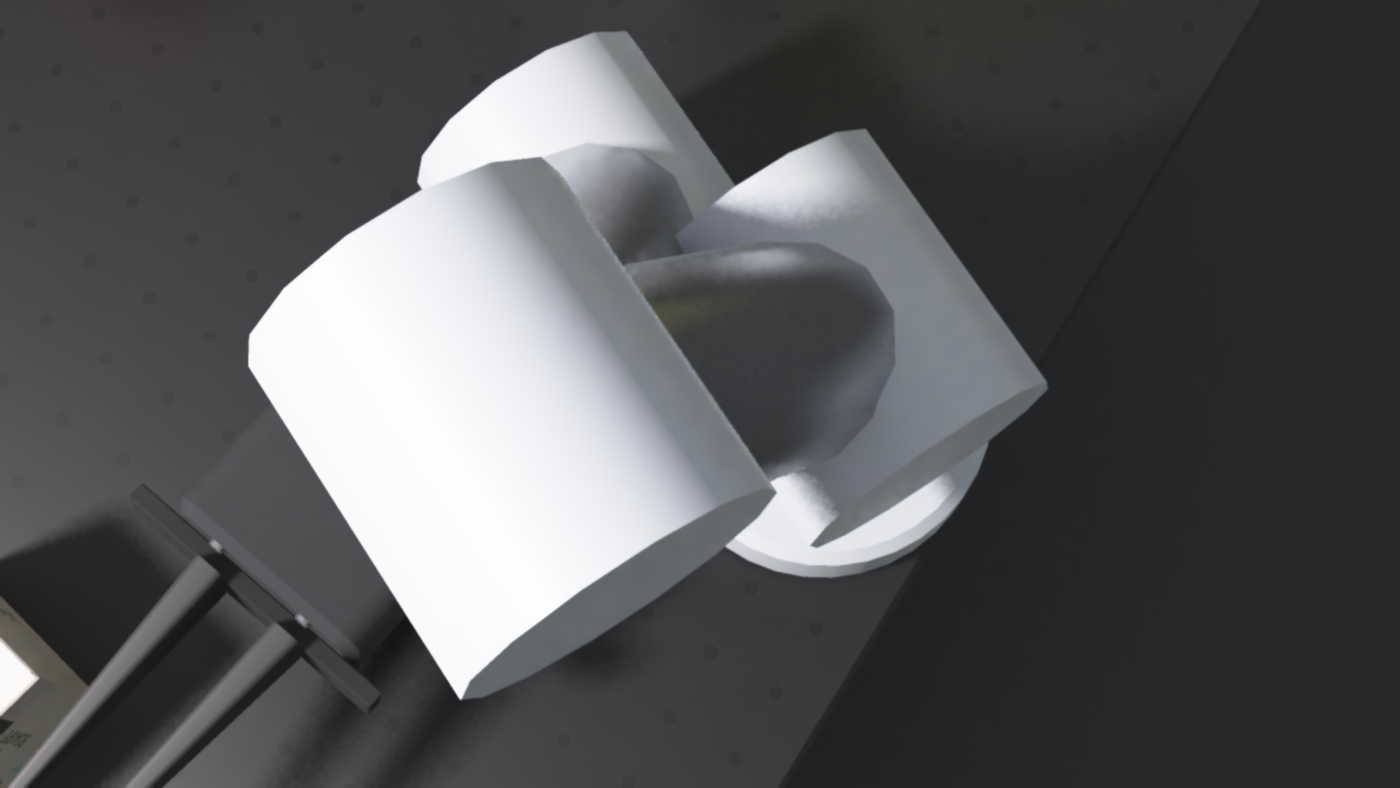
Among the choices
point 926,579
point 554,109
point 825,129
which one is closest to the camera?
point 554,109

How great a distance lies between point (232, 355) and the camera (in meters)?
0.78

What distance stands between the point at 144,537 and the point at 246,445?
0.391 feet

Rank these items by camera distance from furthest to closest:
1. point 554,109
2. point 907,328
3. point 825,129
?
1. point 825,129
2. point 554,109
3. point 907,328

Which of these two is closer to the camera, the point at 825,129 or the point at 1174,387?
the point at 825,129

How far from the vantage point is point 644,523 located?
0.47 m

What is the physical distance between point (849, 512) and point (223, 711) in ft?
0.63

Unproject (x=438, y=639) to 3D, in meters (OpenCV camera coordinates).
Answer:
(-0.058, 0.054, 0.490)

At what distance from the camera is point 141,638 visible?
652mm

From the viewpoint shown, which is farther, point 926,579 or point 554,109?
point 926,579

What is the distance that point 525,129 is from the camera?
27.08 inches

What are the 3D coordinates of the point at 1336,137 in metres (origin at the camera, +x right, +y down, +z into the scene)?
(0.451, -0.182, 1.569)

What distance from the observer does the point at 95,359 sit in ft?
2.55

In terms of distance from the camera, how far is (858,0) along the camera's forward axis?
0.81 meters

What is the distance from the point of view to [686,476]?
1.568 ft

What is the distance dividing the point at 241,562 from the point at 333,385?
0.612 ft

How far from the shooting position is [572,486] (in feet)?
1.54

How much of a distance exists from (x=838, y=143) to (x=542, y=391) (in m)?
0.20

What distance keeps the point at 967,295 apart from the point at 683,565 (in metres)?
0.16

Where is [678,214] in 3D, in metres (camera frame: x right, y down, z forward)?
(-0.006, -0.054, 0.664)

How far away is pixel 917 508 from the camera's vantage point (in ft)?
2.40

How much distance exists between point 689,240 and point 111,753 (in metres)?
0.28
